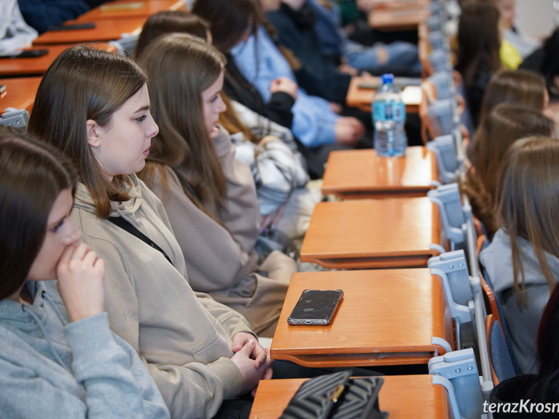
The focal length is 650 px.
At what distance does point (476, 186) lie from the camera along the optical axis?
260 cm

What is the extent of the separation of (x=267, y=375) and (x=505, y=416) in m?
0.66

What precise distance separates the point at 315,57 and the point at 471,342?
3004 mm

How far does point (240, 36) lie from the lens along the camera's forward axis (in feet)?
9.71

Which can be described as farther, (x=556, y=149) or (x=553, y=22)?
(x=553, y=22)

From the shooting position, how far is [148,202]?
171 centimetres

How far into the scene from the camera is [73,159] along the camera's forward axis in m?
1.44

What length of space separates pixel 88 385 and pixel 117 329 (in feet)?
0.76

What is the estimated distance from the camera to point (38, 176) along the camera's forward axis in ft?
3.69

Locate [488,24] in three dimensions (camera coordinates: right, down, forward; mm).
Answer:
(1317, -1166, 4111)

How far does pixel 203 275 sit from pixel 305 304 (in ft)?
1.60

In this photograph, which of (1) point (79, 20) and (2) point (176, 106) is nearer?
(2) point (176, 106)

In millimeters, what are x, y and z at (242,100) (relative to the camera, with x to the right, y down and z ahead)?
(-166, -488, 2914)

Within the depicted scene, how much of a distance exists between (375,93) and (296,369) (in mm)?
2157

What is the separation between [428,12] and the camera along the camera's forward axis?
6076 millimetres

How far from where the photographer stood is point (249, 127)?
2.75m

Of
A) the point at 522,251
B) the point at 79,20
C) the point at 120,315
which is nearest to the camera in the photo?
the point at 120,315

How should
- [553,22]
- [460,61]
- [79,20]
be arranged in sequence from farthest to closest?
[553,22]
[460,61]
[79,20]

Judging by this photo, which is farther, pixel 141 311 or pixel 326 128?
pixel 326 128

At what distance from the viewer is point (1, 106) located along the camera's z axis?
67.6 inches

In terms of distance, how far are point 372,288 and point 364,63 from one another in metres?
3.97

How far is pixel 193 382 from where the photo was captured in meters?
1.48

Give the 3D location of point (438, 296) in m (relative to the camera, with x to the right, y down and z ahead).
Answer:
(0.39, 0.22, 1.61)
